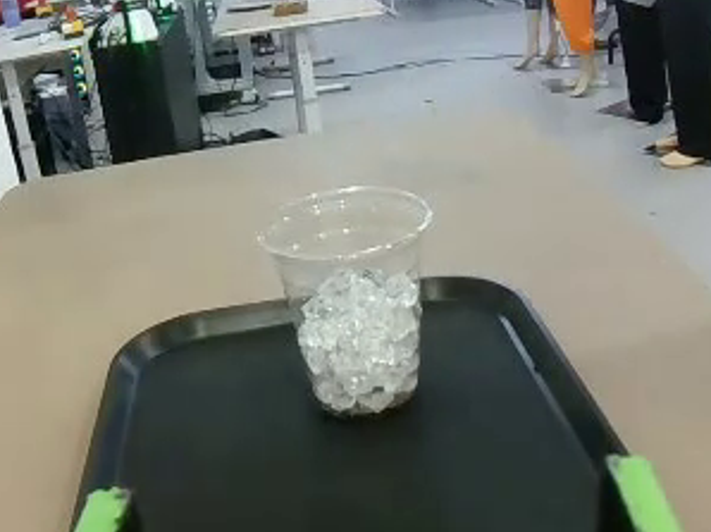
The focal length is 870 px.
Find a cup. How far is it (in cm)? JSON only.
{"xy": [351, 301], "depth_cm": 42.2}
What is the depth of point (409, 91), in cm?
452.2
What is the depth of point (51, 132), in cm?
365.4
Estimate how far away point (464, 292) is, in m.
0.54
